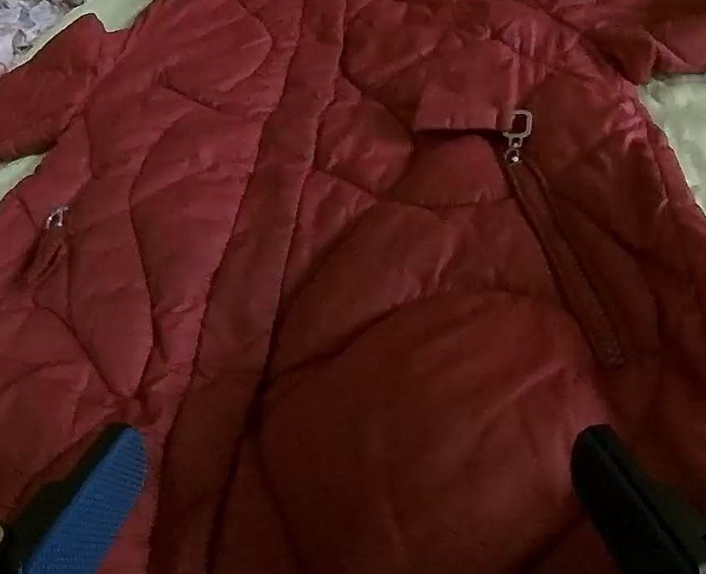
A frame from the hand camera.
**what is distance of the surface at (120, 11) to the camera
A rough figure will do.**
533 mm

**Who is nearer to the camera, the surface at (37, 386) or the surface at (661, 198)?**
the surface at (661, 198)

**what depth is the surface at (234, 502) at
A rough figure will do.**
183 mm

